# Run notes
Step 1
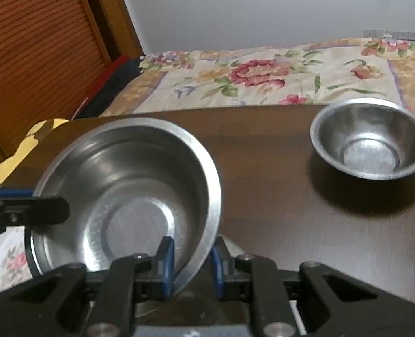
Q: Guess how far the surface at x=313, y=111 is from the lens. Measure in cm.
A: Around 38.5 cm
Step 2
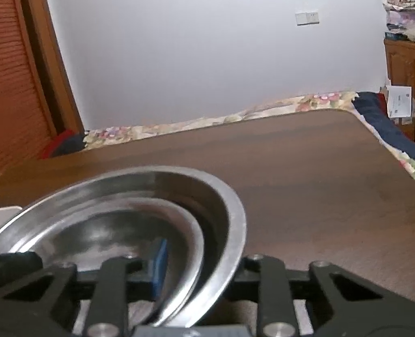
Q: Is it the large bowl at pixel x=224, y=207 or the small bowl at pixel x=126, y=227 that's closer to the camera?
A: The large bowl
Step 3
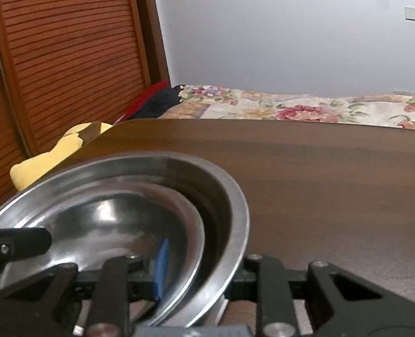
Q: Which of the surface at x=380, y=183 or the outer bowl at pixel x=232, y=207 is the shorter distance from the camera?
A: The outer bowl at pixel x=232, y=207
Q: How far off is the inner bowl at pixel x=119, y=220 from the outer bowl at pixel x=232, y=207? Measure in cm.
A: Around 9.0 cm
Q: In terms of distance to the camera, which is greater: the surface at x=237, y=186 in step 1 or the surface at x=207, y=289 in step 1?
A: The surface at x=237, y=186 in step 1
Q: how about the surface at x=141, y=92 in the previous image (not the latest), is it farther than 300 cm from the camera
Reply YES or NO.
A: NO
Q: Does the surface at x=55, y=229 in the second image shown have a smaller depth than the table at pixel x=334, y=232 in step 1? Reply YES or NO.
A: YES
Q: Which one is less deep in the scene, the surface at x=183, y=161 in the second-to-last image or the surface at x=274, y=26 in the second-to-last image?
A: The surface at x=183, y=161 in the second-to-last image
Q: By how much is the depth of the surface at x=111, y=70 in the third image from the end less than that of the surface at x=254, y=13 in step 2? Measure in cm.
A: 54.5 cm
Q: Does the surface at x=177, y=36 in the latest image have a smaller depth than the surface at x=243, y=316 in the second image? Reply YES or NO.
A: NO
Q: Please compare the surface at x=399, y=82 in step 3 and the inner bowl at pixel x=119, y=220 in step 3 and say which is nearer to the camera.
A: The inner bowl at pixel x=119, y=220 in step 3
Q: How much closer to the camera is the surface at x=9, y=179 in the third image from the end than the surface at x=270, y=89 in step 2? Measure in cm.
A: 162.1 cm
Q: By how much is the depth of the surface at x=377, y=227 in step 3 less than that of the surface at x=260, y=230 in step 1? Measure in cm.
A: 5.5 cm
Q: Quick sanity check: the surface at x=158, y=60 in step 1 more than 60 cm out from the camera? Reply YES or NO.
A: YES
